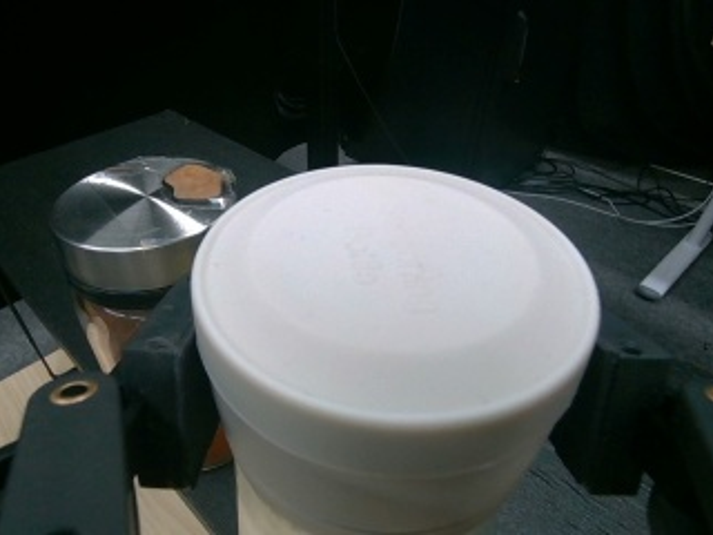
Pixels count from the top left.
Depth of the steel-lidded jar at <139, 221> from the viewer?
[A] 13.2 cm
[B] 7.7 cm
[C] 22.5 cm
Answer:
A
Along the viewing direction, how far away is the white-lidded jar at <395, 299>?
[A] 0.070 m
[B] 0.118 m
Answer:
A
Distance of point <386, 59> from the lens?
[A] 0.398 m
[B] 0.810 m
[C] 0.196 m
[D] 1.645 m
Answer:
D
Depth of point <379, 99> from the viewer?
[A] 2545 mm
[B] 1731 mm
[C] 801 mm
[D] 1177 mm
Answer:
B
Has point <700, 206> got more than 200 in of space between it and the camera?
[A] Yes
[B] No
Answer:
B
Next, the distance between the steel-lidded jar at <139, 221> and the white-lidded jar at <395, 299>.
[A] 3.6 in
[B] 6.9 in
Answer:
A
